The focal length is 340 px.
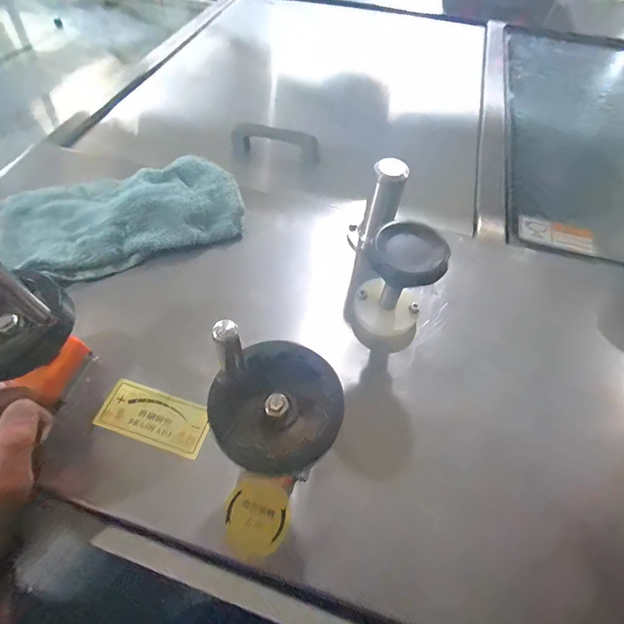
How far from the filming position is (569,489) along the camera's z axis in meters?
0.37

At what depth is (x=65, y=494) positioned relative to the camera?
306 mm

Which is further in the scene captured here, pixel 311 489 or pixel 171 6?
pixel 171 6

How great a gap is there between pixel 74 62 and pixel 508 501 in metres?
1.55

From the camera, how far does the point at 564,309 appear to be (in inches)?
17.39

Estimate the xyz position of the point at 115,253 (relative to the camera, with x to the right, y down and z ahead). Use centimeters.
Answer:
(-24.0, -7.1, 41.5)

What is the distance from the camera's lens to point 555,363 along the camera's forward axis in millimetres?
426

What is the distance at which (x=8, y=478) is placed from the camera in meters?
0.24

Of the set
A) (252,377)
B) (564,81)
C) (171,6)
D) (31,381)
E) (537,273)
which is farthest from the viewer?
(171,6)

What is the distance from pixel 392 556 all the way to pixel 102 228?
46.3 cm

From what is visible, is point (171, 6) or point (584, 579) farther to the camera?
point (171, 6)

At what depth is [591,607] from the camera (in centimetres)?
31.0

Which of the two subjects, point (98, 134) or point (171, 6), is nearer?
point (98, 134)

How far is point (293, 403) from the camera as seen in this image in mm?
262

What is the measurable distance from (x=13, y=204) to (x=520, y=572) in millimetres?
732

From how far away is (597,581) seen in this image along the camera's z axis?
1.039ft

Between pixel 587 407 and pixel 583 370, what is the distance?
0.04 meters

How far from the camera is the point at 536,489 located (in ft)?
1.26

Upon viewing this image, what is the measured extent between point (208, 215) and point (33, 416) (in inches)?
11.36

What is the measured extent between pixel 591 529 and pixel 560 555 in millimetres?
40

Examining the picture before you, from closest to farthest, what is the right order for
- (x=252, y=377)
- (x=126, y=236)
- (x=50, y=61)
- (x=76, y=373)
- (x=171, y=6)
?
1. (x=252, y=377)
2. (x=76, y=373)
3. (x=126, y=236)
4. (x=50, y=61)
5. (x=171, y=6)

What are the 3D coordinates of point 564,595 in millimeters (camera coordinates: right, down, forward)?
(238, 269, 326)

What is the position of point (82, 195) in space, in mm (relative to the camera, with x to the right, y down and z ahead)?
(-314, -158, 465)
